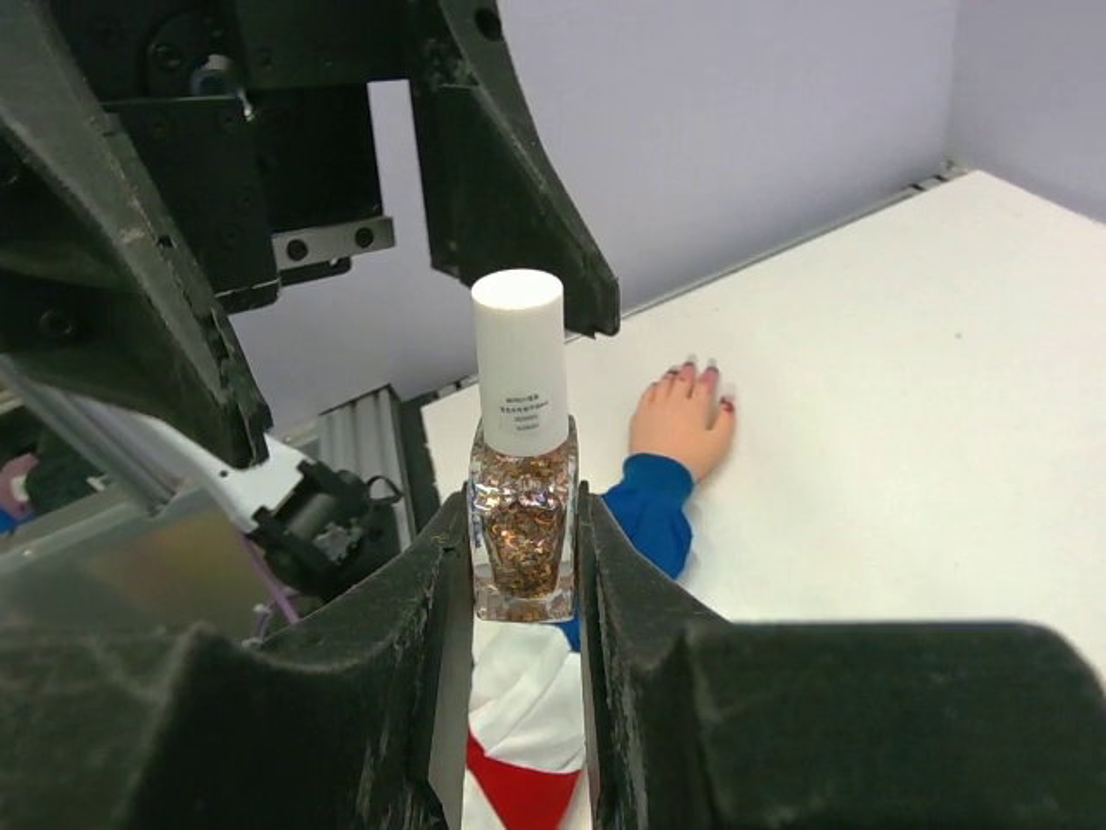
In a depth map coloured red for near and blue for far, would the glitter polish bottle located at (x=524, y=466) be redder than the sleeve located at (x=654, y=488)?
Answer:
yes
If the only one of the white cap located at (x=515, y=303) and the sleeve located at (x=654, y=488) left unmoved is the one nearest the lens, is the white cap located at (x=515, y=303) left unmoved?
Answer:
yes
